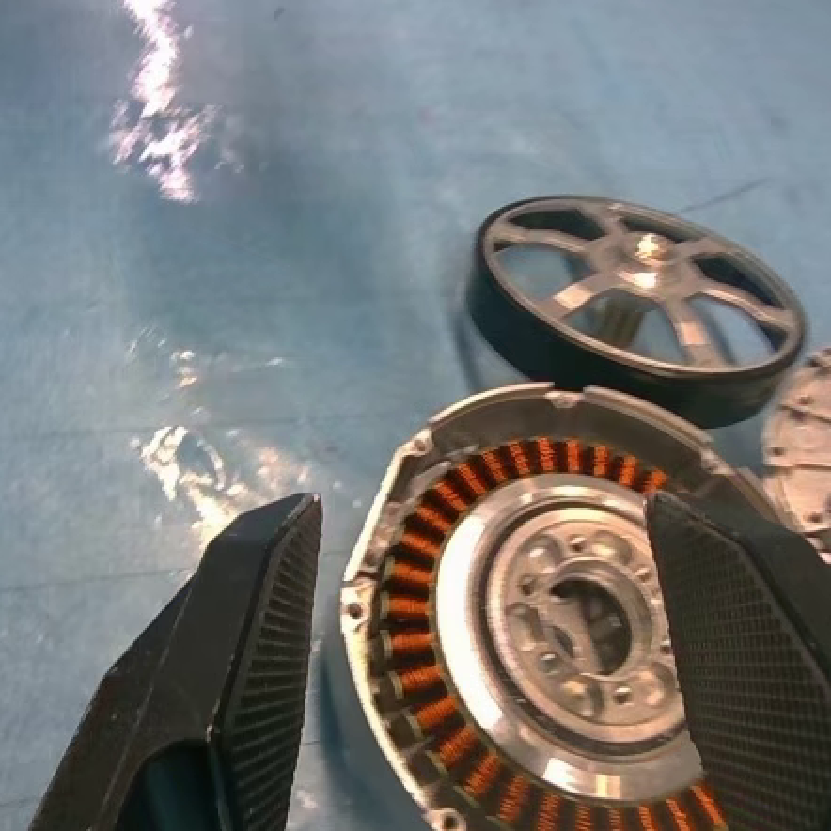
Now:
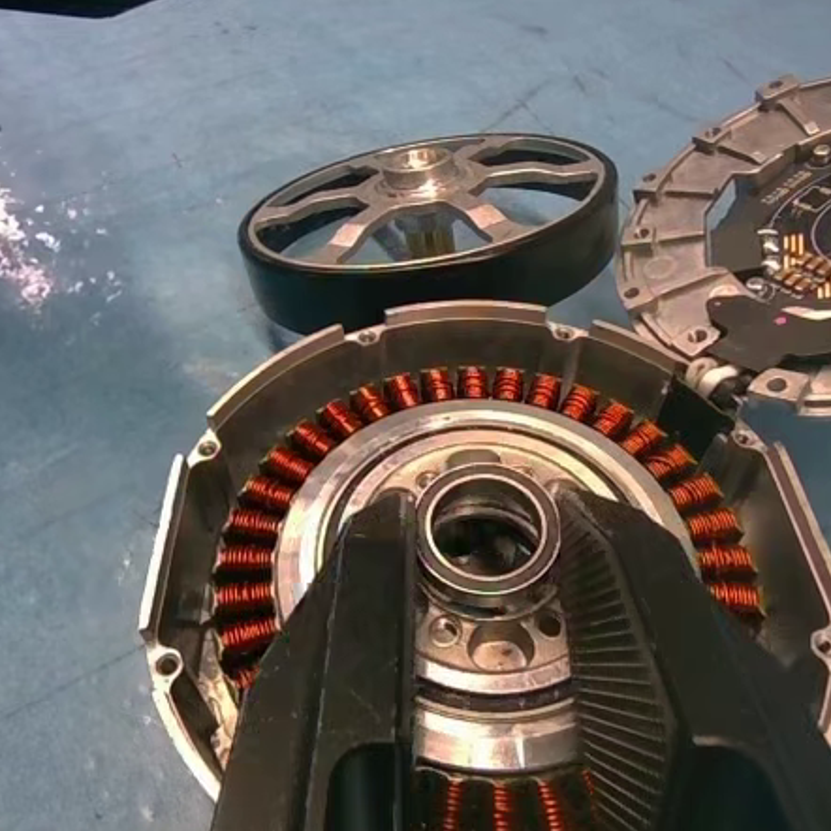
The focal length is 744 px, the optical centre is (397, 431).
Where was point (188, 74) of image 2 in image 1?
[455, 27]
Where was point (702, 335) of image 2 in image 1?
[818, 517]
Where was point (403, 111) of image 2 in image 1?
[631, 155]
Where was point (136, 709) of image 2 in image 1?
hidden
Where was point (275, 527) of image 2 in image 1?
[446, 528]
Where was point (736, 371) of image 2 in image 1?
out of view
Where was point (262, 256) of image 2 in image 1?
[497, 284]
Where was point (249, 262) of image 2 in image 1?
[481, 279]
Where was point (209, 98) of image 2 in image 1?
[467, 63]
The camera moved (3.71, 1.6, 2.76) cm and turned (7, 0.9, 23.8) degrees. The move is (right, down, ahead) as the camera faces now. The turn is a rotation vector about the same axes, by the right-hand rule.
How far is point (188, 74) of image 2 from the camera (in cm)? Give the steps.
In image 1: (455, 27)
Lens distortion: small
With the camera's turn undone = (455, 27) rotated by (-7, -0.9, -23.8) degrees = (300, 148)
Parallax in x = 300 − 188 = 112 px
Pixels from centre = 300 − 397 = -97 px
Depth = (focal length × move right − pixels from centre × move ahead) ÷ parallax = (744 × 3.71 − (-97) × 2.76) ÷ 112 = (2760.24 − (-267.72)) ÷ 112 = 3027.96 ÷ 112 = 27.0 cm
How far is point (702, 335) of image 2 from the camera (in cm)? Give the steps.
In image 1: (818, 517)
Lens distortion: small
With the camera's turn undone = (818, 517) rotated by (-7, -0.9, -23.8) degrees = (823, 430)
Parallax in x = 823 − 702 = 121 px
Pixels from centre = 823 − 397 = 426 px
Depth = (focal length × move right − pixels from centre × move ahead) ÷ parallax = (744 × 3.71 − 426 × 2.76) ÷ 121 = (2760.24 − 1175.76) ÷ 121 = 1584.48 ÷ 121 = 13.1 cm
